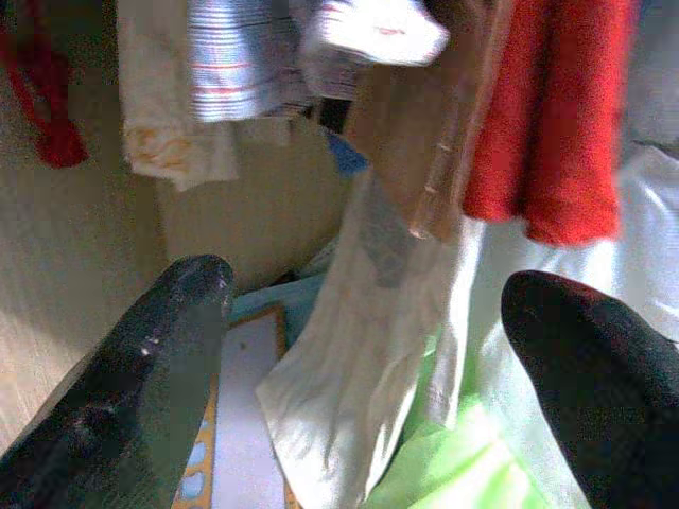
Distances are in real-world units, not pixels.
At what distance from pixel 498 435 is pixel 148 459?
0.34 m

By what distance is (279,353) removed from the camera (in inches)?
23.67

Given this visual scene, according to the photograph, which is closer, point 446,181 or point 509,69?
point 509,69

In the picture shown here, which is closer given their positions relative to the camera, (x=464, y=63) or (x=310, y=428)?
(x=464, y=63)

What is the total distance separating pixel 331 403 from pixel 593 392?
0.46m

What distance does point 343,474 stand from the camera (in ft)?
1.47

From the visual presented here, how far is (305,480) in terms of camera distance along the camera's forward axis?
0.47 meters

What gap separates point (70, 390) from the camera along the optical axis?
0.06 meters

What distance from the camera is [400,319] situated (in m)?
0.37

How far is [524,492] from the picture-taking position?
31.2 cm

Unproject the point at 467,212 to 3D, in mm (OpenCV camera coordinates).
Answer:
(45, -15, 156)

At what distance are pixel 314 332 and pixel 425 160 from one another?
0.42m

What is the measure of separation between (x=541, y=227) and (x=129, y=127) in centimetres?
26.3

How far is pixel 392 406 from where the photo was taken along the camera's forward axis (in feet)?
1.29

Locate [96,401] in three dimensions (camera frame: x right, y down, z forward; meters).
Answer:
(-0.032, 0.019, 0.056)

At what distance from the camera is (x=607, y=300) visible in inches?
2.97

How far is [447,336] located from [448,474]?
142mm

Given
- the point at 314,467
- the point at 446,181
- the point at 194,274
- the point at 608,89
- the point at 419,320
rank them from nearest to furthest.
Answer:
the point at 194,274
the point at 608,89
the point at 446,181
the point at 419,320
the point at 314,467

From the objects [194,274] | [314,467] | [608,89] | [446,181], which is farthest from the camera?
[314,467]

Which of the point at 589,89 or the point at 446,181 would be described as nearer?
the point at 589,89

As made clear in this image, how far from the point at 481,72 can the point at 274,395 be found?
0.50 metres

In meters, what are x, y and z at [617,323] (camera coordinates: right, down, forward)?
(0.044, 0.011, 0.069)

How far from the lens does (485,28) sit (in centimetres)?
12.6
